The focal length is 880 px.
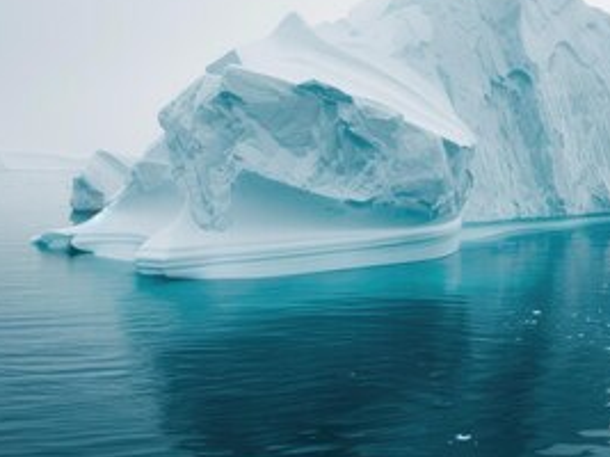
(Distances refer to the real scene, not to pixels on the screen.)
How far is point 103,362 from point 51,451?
600 centimetres

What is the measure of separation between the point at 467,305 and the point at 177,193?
1764 cm

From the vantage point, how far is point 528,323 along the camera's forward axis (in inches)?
907

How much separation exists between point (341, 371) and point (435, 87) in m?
25.5

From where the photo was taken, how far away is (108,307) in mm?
26055

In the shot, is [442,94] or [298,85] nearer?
[298,85]

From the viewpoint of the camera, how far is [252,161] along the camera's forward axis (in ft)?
101

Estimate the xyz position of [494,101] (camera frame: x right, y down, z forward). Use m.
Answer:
(10.59, -7.07, 47.98)

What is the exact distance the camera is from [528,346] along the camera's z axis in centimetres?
2019

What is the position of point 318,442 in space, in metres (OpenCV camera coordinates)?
(0.23, 3.13, 13.20)

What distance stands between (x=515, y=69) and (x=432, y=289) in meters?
23.1

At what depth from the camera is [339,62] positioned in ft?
119

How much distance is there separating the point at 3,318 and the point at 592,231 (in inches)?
1513

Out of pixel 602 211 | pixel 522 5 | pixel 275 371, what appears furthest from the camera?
pixel 602 211

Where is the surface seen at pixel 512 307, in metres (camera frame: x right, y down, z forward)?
(6.17, 2.33, 25.68)

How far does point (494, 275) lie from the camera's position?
3328 centimetres

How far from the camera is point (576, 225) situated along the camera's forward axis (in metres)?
57.8

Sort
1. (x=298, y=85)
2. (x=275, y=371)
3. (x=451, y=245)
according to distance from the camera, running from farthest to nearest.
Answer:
1. (x=451, y=245)
2. (x=298, y=85)
3. (x=275, y=371)

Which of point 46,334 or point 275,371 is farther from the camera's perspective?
point 46,334

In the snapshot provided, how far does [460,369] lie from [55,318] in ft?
37.5

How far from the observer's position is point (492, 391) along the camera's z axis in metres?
16.0

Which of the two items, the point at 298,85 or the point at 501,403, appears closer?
the point at 501,403

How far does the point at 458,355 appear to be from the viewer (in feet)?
63.0
